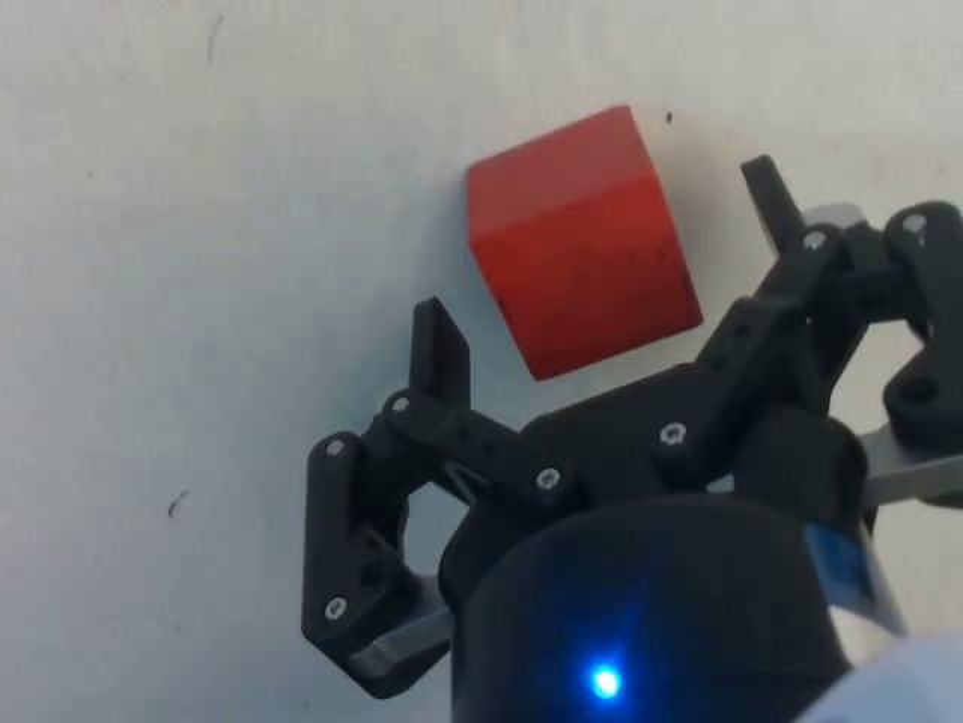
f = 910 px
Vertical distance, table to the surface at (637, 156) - 4 centimetres
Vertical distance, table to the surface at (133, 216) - 0 centimetres
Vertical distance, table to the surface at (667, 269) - 5 centimetres
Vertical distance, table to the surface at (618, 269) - 5 centimetres
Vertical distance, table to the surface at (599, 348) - 5 centimetres
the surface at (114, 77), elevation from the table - 0 centimetres
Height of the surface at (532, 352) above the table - 5 centimetres
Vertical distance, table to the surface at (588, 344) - 5 centimetres
